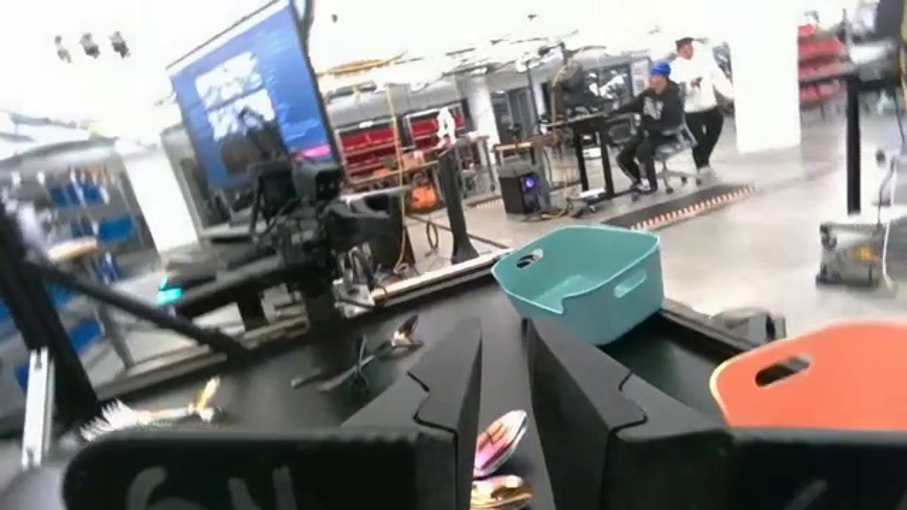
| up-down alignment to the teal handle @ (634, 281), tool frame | down 14.4 centimeters |
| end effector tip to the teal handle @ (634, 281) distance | 43.3 centimeters |
